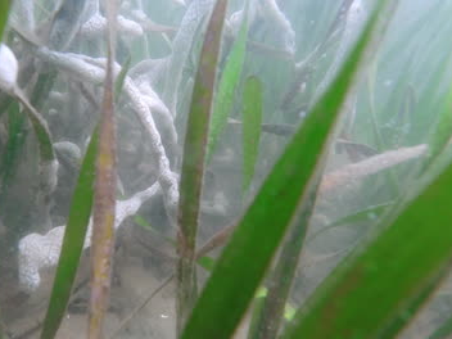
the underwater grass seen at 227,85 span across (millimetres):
9
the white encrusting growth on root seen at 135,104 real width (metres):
0.011
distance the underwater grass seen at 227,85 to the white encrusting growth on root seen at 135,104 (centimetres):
5.3
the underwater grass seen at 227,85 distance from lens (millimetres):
256
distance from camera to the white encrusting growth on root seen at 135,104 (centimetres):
28.0
